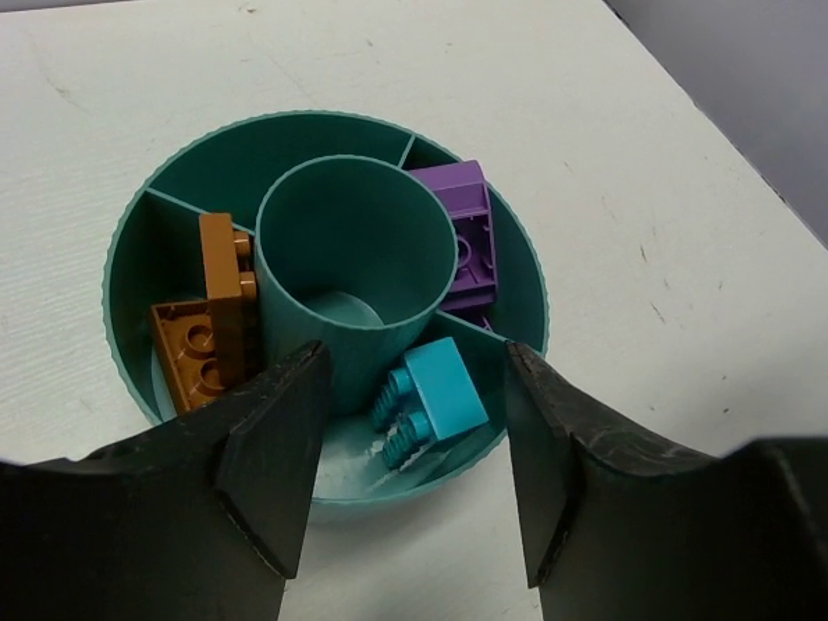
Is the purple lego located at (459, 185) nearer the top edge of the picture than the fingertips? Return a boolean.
True.
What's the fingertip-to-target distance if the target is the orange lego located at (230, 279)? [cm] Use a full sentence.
The gap between the jaw tips and the orange lego located at (230, 279) is about 6.0 centimeters.
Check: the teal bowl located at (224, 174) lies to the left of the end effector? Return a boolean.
true
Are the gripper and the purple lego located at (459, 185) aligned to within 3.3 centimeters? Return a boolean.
true
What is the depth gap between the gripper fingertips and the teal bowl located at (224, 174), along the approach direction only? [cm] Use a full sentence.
The teal bowl located at (224, 174) lies ahead of the gripper tips, along the gripper axis, by 8.8 centimeters.
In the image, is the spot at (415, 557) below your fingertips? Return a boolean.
True.
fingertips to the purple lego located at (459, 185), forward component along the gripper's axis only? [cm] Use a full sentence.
To be level with the purple lego located at (459, 185), the gripper must still advance 8.3 centimeters.
